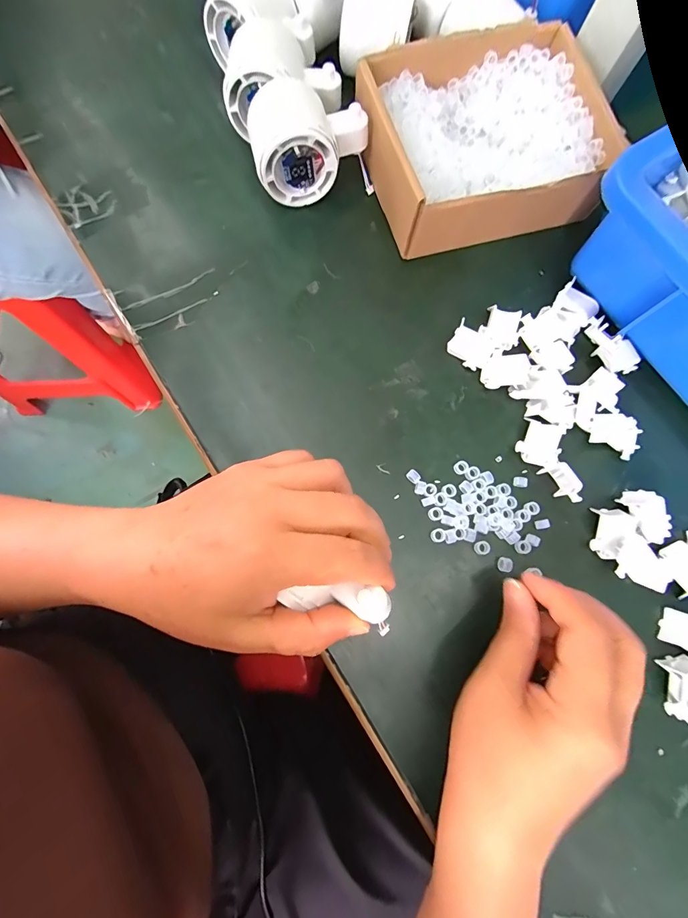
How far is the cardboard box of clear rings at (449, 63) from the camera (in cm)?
29.7
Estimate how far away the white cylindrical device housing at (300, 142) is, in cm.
28.9
